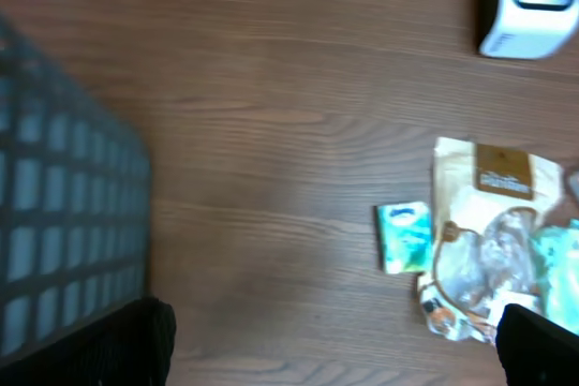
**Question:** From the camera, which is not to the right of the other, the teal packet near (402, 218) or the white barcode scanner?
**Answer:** the teal packet

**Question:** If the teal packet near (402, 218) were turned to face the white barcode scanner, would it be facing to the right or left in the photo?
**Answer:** right

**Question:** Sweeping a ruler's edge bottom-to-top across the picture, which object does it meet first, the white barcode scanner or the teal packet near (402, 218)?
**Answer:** the teal packet

